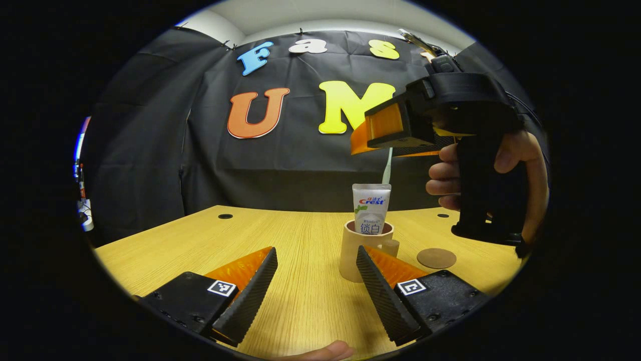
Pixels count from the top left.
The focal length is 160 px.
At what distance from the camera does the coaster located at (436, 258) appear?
I'd estimate 22.1 cm.
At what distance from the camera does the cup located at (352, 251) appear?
I'd estimate 19.7 cm.
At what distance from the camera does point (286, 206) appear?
I'd estimate 62.0 cm.
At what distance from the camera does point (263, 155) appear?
I'd estimate 59.3 cm.
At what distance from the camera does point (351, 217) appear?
I'd estimate 55.3 cm.
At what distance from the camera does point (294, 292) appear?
I'd estimate 17.4 cm.
